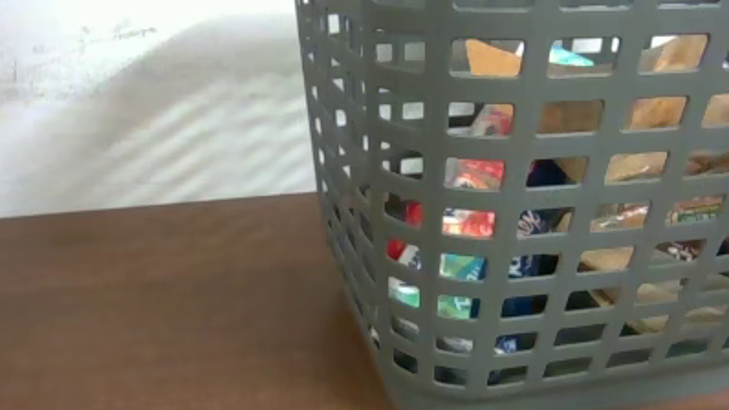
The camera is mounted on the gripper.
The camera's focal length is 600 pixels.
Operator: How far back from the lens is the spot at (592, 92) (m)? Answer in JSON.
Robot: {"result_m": 0.225}
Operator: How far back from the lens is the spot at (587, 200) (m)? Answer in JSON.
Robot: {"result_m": 0.251}
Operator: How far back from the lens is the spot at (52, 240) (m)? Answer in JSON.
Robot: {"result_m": 0.528}
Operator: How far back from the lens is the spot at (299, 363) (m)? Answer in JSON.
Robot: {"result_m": 0.382}
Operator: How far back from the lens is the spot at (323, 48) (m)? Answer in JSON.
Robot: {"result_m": 0.311}
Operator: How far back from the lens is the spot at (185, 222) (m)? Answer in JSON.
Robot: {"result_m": 0.567}
